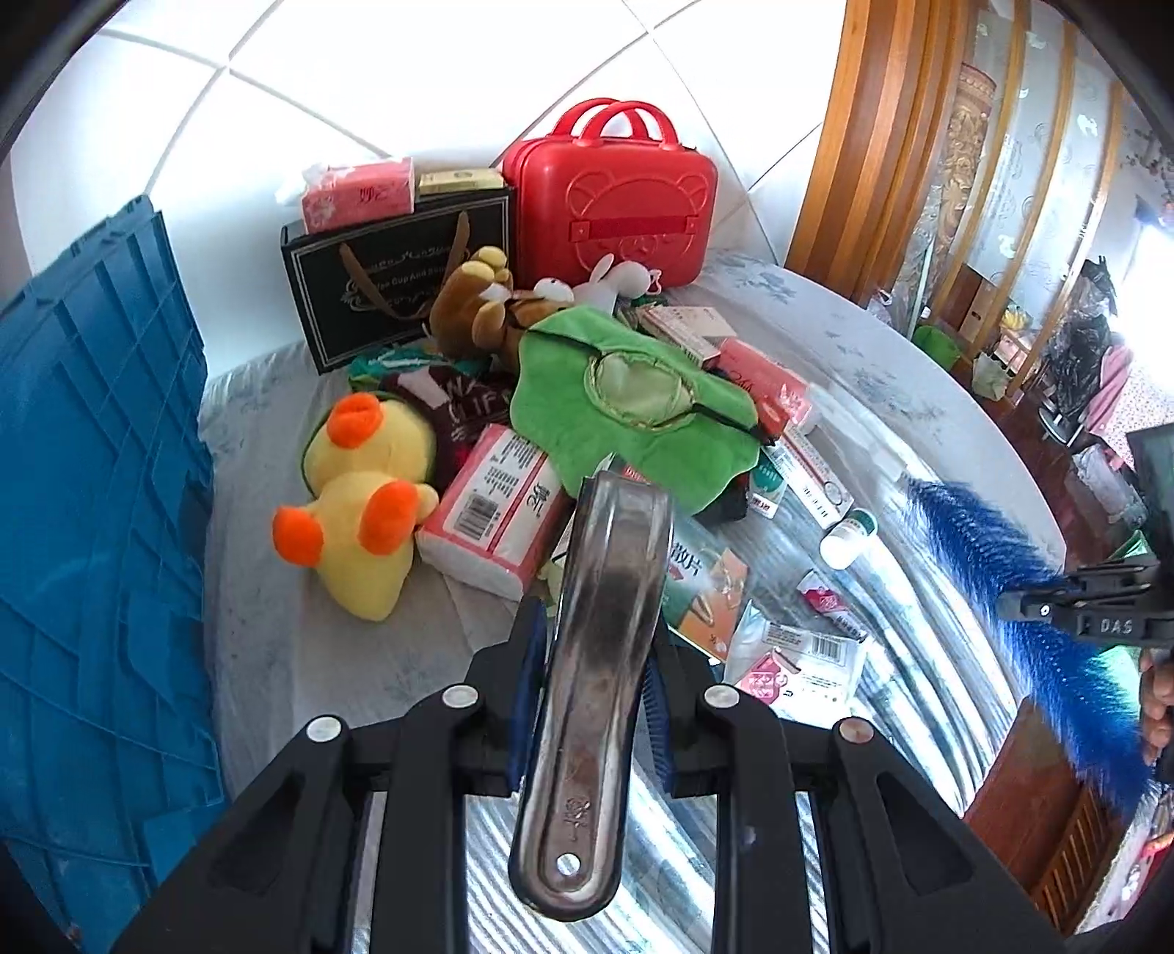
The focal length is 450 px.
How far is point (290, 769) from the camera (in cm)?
5.3
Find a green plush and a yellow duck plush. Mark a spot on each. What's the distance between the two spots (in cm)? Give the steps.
Green plush: pixel (601, 389), depth ≈ 36.1 cm
Yellow duck plush: pixel (368, 461), depth ≈ 29.4 cm
Gap in the image plane ≈ 17.9 cm
Depth gap = 36.1 - 29.4 = 6.7 cm
Straight-line distance = √(gap in the image plane² + depth gap²) = √(17.9² + 6.7²) = 19.1 cm
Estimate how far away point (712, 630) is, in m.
0.293
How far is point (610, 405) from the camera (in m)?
0.356
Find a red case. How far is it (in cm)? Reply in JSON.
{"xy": [633, 197], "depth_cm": 47.6}
